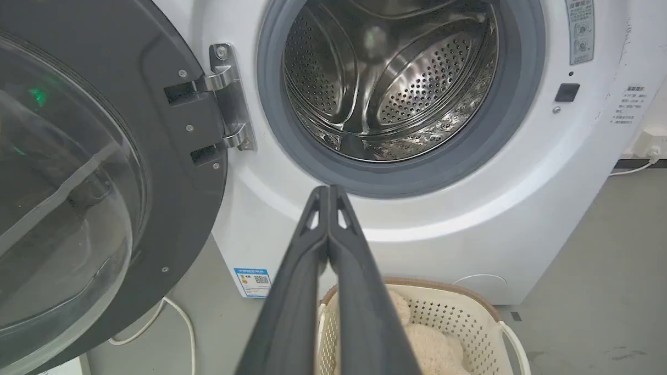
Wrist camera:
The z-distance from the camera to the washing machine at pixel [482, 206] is 16.4 in.
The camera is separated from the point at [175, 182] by 12.1 in.
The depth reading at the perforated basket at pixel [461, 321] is 20.0 in.
